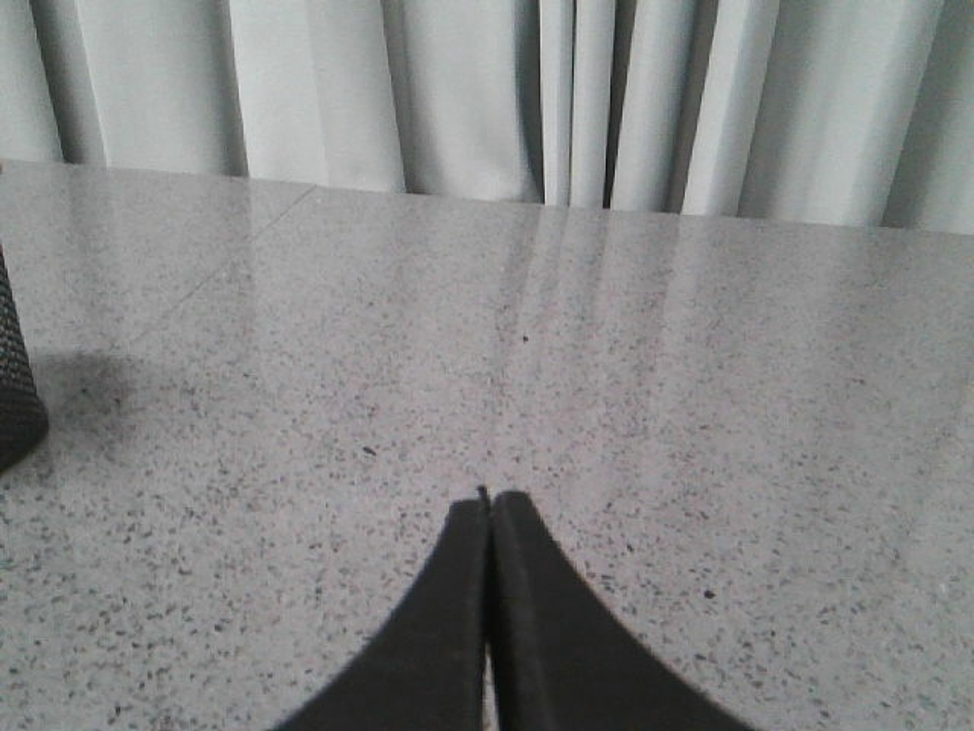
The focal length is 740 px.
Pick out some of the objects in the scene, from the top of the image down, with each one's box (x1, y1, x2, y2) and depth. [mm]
white curtain: [0, 0, 974, 233]; 565 mm
black mesh cup: [0, 248, 49, 471]; 264 mm

